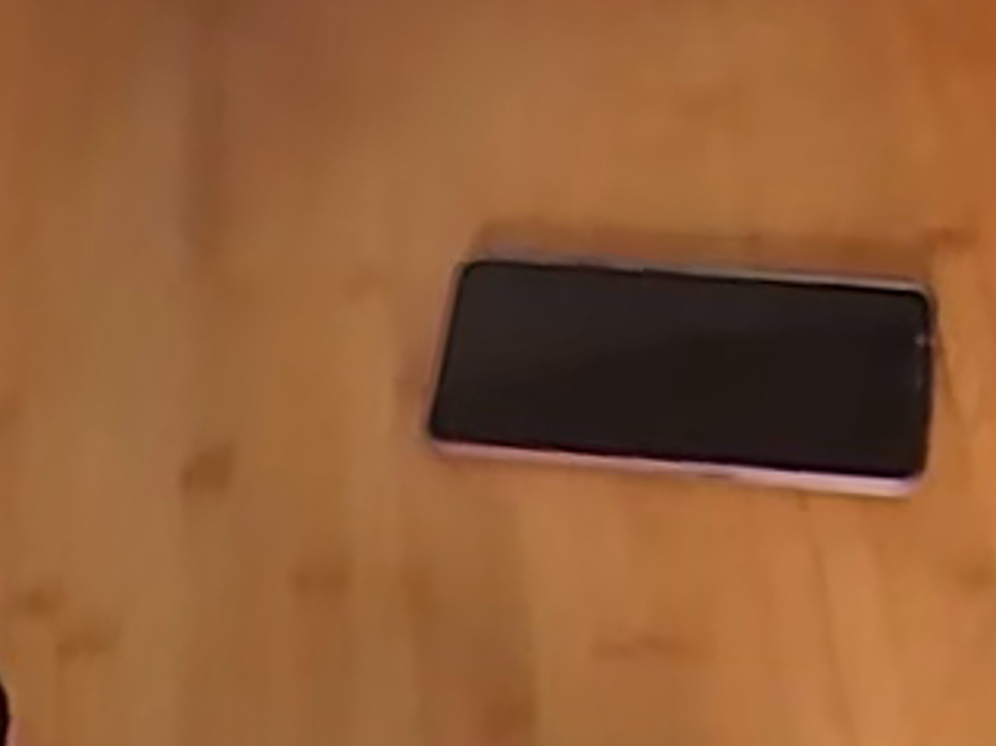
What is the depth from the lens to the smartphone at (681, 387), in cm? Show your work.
Opposite edges: (438, 349), (937, 391)
True span across the view ≈ 16.7 cm
Apparent span = √((937 - 438)² + (391 - 349)²) = 501 px
Focal length ≈ 1910 px
Depth = focal length × true span / apparent span = 1910 × 16.7 / 501 = 63.7 cm
